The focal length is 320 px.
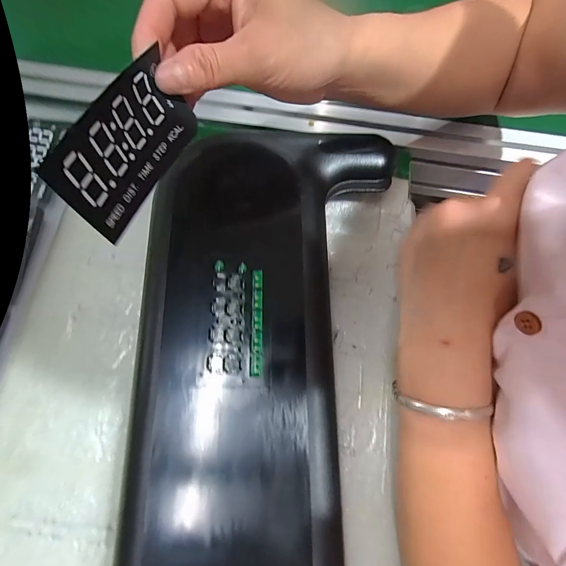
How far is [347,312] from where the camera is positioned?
26.8cm

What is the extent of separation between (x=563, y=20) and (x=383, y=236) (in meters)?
0.189

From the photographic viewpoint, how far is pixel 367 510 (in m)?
0.234

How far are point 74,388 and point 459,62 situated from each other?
393 mm

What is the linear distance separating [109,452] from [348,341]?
208 millimetres

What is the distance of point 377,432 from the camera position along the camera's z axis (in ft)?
0.812

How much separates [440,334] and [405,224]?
149mm

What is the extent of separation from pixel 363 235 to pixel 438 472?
188 mm

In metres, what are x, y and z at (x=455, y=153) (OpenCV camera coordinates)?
(0.181, -0.136, 0.332)

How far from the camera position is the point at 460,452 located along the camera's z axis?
0.171m

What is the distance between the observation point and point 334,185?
10.72 inches

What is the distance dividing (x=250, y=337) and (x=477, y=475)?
15.1 centimetres

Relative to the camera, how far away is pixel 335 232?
0.950ft

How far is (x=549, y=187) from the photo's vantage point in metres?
0.156

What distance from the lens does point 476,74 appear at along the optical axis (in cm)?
25.0

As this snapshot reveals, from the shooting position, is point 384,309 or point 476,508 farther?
point 384,309

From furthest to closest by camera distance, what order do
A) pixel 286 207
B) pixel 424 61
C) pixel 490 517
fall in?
pixel 286 207 → pixel 424 61 → pixel 490 517

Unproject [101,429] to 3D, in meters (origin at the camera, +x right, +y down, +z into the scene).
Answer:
(-0.143, 0.115, 0.248)

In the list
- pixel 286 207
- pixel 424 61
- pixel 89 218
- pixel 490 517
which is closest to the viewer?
pixel 89 218

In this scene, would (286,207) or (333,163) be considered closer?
(333,163)

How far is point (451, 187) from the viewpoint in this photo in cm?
38.4

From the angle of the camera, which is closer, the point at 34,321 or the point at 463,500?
the point at 463,500

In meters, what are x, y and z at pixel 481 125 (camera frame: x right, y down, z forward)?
(0.212, -0.169, 0.338)
